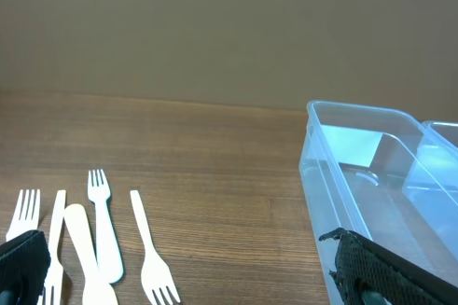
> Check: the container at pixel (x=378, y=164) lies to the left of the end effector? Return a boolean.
False
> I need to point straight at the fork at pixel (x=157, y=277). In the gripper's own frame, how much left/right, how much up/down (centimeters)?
Left by 3.2 centimeters, then down by 15.8 centimeters.
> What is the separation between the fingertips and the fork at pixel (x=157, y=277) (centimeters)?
Approx. 19.9 centimeters.
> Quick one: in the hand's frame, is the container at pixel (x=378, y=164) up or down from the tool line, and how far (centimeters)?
Down by 15.0 centimeters.
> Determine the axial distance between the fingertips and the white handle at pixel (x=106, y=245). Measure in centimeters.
Approx. 14.6 centimeters.
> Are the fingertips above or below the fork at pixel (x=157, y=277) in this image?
Above.
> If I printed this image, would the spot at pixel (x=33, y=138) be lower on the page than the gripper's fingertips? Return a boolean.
False.
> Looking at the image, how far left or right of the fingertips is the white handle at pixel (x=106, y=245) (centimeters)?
Left by 8.4 centimeters.
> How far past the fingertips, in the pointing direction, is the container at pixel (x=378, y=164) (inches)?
Approx. 11.7 inches.
